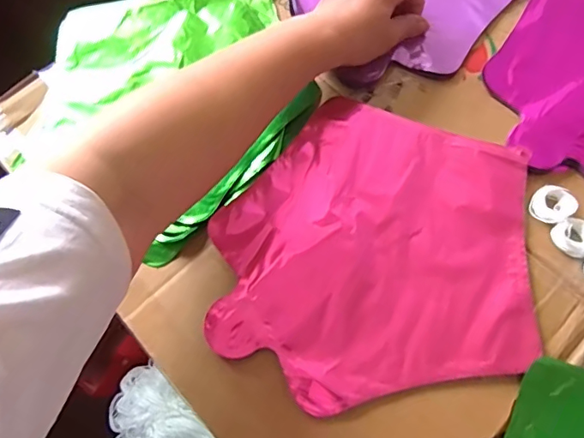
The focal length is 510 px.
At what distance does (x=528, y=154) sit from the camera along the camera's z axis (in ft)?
1.313

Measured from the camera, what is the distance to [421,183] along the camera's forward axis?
398mm

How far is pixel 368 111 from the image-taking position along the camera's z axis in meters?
0.422

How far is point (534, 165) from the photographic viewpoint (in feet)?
1.304

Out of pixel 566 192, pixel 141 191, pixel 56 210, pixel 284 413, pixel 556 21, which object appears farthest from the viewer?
pixel 556 21

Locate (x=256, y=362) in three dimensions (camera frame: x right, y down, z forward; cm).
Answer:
(-2.5, 9.8, 35.8)

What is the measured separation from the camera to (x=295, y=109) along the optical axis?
1.398ft

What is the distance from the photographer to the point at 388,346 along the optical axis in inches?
14.03

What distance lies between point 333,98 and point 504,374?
24.6 centimetres

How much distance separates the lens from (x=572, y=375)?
35.1cm

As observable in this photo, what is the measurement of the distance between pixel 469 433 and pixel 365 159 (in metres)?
0.205

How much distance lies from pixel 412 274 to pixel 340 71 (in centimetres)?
18.8

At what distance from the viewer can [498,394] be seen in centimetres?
34.7

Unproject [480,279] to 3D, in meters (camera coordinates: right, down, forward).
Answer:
(0.136, 0.043, 0.370)

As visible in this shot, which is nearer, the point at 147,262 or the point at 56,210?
the point at 56,210

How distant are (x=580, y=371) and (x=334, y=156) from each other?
230mm

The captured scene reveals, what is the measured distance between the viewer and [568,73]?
43.2 centimetres

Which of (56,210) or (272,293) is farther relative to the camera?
(272,293)

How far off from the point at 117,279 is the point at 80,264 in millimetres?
30

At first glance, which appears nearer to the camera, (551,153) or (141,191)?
(141,191)

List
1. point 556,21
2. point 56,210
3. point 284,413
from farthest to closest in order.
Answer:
point 556,21 → point 284,413 → point 56,210

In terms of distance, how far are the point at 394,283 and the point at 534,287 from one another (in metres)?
0.101

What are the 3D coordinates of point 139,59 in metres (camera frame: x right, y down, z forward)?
(-0.142, -0.149, 0.463)
